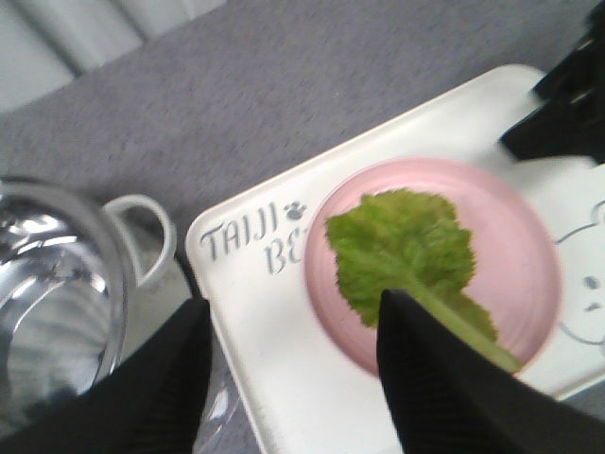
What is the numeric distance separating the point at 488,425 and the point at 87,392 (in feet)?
0.198

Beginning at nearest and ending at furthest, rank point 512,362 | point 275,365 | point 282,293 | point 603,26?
1. point 603,26
2. point 512,362
3. point 275,365
4. point 282,293

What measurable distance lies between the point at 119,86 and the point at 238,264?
0.925 feet

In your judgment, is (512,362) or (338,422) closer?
(512,362)

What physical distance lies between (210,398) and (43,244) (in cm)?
20.2

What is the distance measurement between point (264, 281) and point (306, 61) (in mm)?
252

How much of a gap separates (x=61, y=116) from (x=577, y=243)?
553 millimetres

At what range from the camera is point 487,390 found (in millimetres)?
75

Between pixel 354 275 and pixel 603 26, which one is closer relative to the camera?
pixel 603 26

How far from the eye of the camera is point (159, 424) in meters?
0.076

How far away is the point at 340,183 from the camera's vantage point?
0.446 meters

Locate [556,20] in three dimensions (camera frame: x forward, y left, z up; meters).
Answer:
(0.481, -0.269, 0.190)

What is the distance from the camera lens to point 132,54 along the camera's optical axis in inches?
22.88

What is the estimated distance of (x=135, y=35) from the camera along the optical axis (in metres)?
0.576

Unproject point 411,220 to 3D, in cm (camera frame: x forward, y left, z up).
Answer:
(40.6, -10.4, -1.2)

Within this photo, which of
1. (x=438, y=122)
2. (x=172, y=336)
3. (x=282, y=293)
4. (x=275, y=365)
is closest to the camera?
(x=172, y=336)

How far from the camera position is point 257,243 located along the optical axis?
1.446 ft

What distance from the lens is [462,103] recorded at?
453 millimetres

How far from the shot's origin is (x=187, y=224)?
0.465 m

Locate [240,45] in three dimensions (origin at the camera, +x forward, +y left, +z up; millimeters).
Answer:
(552, 61, 189)

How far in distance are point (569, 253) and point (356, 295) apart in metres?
0.176

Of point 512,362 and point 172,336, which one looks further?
point 512,362

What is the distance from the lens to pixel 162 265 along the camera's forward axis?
0.318m
